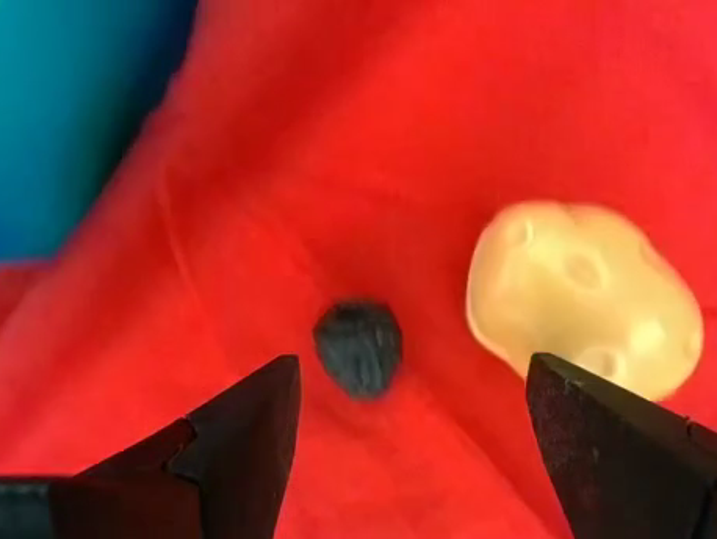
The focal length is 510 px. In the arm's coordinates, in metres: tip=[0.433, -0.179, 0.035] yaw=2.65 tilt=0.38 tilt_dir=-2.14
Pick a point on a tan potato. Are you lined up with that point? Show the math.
Tan potato: at (584, 298)
Spot straight below the gripper: (387, 361)
Error right in the picture ~ 0.042 m
Error up in the picture ~ 0.017 m
Picture right, in the arm's axes = (cos(yaw), sin(yaw)) = (cos(2.65), sin(2.65)) = (-0.882, 0.472)
Picture up, in the arm's axes = (-sin(yaw), cos(yaw)) = (-0.472, -0.882)
Move = error right * picture right + error up * picture up = 0.042 * (-0.882, 0.472) + 0.017 * (-0.472, -0.882) = (-0.045, 0.005) m
Goal = tip + move = (0.433, -0.179) + (-0.045, 0.005) = (0.388, -0.174) m
Distance to move = sqrt((-0.045)**2 + 0.005**2) = 0.045 m
Lined up (within 0.02 m)? 0.045 >= 0.02, so no
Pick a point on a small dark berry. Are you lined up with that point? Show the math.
Small dark berry: at (360, 345)
Spot straight below the gripper: (387, 361)
Error right in the picture ~ -0.008 m
Error up in the picture ~ 0.005 m
Picture right, in the arm's axes = (cos(yaw), sin(yaw)) = (cos(2.65), sin(2.65)) = (-0.882, 0.472)
Picture up, in the arm's axes = (-sin(yaw), cos(yaw)) = (-0.472, -0.882)
Move = error right * picture right + error up * picture up = -0.008 * (-0.882, 0.472) + 0.005 * (-0.472, -0.882) = (0.005, -0.008) m
Goal = tip + move = (0.433, -0.179) + (0.005, -0.008) = (0.438, -0.187) m
Distance to move = sqrt(0.005**2 + (-0.008)**2) = 0.009 m
Lined up (within 0.02 m)? 0.009 < 0.02, so yes
